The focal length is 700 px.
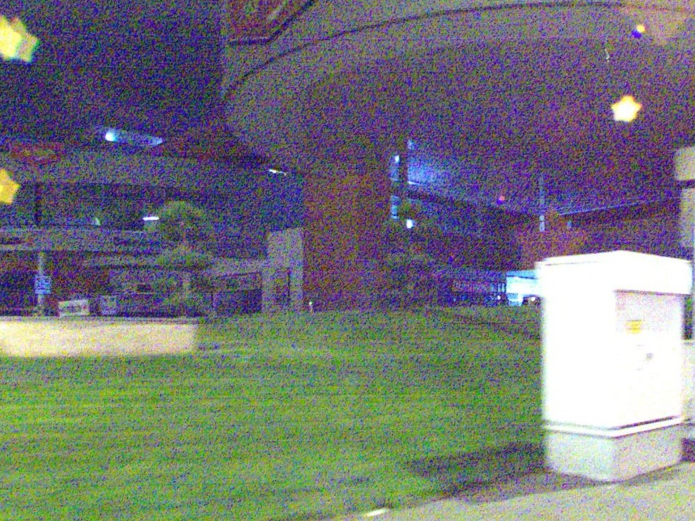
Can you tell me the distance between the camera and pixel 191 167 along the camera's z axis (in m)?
53.3

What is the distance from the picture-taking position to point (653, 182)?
51.1 meters

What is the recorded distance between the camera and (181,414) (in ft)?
20.5

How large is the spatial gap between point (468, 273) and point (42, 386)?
47.1 m

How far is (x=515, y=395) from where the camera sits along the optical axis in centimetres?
882

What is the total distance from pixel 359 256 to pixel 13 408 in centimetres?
4142

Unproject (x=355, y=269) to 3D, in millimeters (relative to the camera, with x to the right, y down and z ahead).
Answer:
(545, 618, 47256)

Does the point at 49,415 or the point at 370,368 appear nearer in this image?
the point at 49,415

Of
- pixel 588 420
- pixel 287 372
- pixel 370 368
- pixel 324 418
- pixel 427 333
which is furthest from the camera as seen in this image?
pixel 427 333

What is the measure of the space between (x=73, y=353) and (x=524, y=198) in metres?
53.0

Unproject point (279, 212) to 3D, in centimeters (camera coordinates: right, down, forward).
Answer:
(-539, -365, 5743)

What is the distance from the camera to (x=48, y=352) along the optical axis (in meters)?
8.01

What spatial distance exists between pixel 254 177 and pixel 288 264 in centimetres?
738

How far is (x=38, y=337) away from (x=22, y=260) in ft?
197

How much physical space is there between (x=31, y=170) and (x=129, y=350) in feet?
157

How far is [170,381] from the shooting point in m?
6.98

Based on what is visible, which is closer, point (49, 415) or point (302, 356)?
point (49, 415)

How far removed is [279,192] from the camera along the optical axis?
57478 mm

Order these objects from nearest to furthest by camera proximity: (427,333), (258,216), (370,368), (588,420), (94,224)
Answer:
(588,420) < (370,368) < (427,333) < (94,224) < (258,216)

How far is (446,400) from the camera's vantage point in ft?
26.8

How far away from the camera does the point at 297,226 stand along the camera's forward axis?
174 ft

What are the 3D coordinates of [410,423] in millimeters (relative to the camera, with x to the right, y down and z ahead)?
(642, 1579, 6928)
